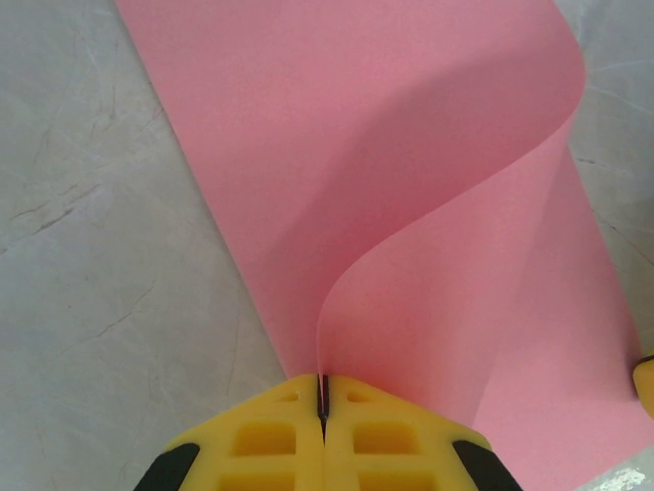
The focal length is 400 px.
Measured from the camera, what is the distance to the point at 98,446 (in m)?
0.09

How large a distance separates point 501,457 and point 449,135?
0.09 m

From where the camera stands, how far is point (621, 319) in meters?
0.11

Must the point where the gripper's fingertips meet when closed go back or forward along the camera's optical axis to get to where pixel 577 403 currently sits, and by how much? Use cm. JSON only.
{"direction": "forward", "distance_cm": 2.1}

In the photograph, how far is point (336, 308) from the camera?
0.10 m

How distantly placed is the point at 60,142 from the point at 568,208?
13.0cm

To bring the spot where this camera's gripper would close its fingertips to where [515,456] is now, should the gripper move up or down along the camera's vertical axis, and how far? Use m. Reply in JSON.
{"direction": "down", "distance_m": 0.024}

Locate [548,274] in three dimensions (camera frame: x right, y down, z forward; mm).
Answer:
(63, 8, 110)

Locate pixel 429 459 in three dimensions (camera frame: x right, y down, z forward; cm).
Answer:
(1.6, 3.1, 5.9)

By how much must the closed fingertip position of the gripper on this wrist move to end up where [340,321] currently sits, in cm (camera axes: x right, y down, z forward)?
(0.4, -1.6, 0.8)

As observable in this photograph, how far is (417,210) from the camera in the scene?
10.3 cm

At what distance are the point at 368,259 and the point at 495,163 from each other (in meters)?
0.04

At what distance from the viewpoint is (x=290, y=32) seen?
0.10 m

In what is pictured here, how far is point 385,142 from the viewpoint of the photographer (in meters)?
0.10

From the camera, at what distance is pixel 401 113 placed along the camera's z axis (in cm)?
10.1

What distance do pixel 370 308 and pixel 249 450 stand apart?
0.04 metres

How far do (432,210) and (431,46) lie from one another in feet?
0.14

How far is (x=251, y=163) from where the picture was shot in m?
0.10

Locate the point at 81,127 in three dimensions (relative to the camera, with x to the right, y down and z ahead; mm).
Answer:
(-55, -27, 91)

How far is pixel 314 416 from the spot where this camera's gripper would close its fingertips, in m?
0.02

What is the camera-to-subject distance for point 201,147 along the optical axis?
9.5 cm

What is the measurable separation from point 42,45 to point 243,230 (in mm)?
60
